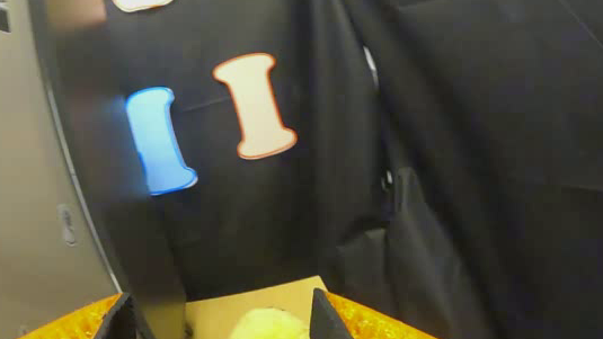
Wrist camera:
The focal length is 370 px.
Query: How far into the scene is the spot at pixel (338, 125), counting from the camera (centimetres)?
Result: 93 cm.
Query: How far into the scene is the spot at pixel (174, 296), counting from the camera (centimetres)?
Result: 62 cm.
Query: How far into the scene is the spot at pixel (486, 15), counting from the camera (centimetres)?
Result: 51 cm.
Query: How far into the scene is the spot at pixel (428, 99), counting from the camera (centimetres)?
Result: 71 cm.
